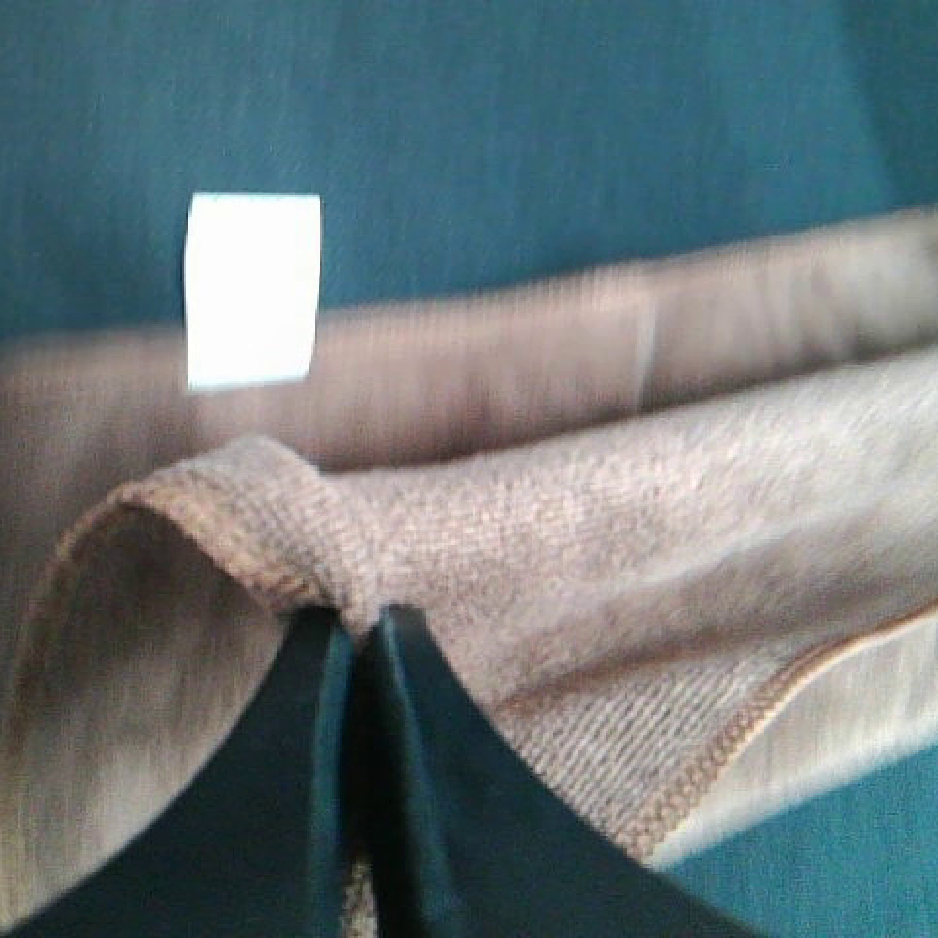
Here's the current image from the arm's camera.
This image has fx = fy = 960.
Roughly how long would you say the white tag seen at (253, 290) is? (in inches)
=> 1.7
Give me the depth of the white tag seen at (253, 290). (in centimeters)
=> 20.9
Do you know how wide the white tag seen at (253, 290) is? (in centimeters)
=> 3.0
